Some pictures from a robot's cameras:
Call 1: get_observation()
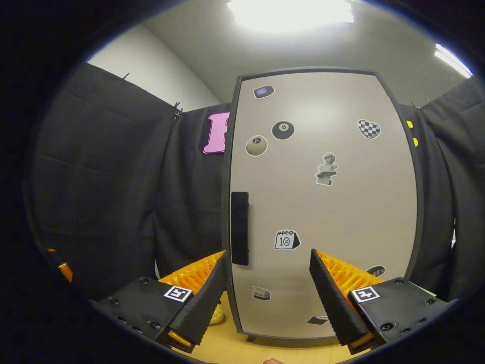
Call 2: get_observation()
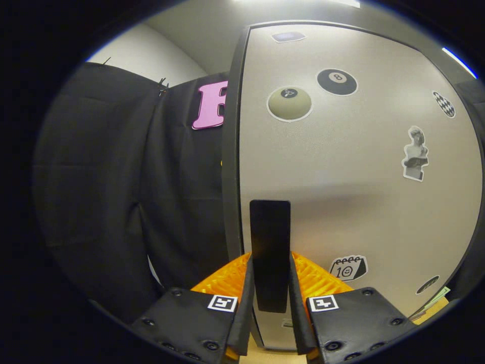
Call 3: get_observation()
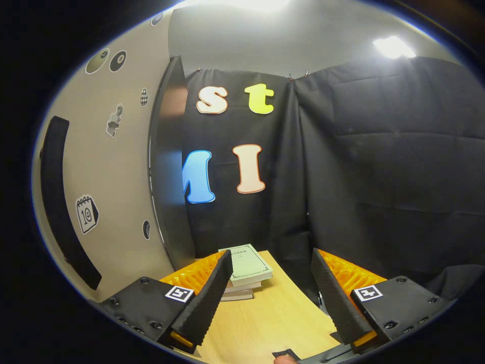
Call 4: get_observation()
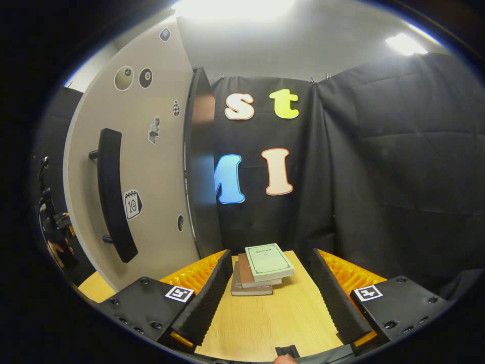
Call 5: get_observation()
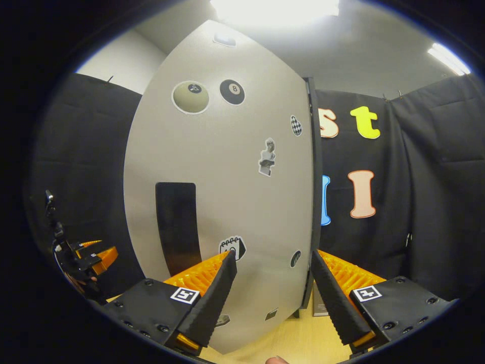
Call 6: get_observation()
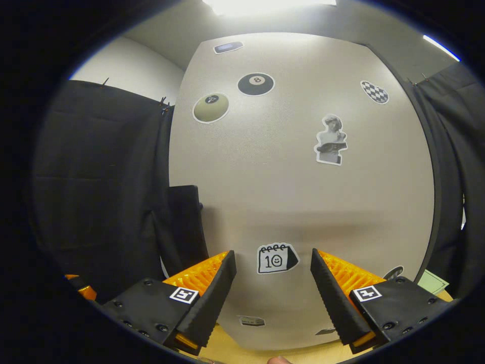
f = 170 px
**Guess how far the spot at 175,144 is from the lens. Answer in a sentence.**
The range from the camera to the spot at 175,144 is 6.1 inches.

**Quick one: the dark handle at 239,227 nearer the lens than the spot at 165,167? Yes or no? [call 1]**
yes

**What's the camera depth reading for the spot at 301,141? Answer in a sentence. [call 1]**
The depth of the spot at 301,141 is 10.7 inches.

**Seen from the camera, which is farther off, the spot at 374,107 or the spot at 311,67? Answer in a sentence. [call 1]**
Between the spot at 374,107 and the spot at 311,67, the more distant from the lens is the spot at 311,67.

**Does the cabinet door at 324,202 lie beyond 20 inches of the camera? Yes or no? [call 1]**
no

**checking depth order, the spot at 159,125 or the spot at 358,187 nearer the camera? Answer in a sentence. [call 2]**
Depth-wise, of the spot at 159,125 and the spot at 358,187, the nearer is the spot at 358,187.

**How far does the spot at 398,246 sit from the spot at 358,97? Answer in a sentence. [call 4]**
The distance from the spot at 358,97 to the spot at 398,246 is 33.2 inches.

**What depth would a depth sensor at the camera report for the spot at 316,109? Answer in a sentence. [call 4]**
Relative to the camera, the spot at 316,109 sits at a depth of 32.5 inches.

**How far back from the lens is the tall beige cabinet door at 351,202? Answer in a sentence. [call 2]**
In camera coordinates, the tall beige cabinet door at 351,202 has a depth of 4.6 inches.

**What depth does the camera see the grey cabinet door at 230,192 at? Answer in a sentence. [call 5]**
The grey cabinet door at 230,192 is at a depth of 6.5 inches.

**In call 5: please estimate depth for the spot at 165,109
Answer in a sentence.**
In camera coordinates, the spot at 165,109 has a depth of 4.5 inches.

